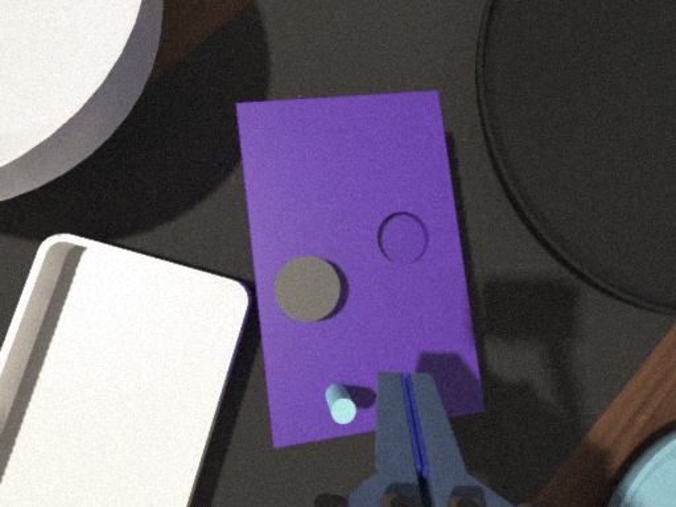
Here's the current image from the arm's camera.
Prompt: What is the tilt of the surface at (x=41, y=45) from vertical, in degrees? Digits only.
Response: 90

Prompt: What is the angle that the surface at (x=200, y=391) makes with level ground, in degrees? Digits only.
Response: 0

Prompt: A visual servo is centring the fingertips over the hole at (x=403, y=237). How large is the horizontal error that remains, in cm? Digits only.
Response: 5.6

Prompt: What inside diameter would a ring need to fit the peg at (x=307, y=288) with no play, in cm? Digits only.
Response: 2.7

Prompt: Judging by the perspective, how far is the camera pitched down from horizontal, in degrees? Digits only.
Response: 81

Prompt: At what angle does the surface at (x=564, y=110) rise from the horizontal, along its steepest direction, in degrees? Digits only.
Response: 0

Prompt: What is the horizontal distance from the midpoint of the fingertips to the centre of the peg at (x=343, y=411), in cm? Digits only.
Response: 2.1

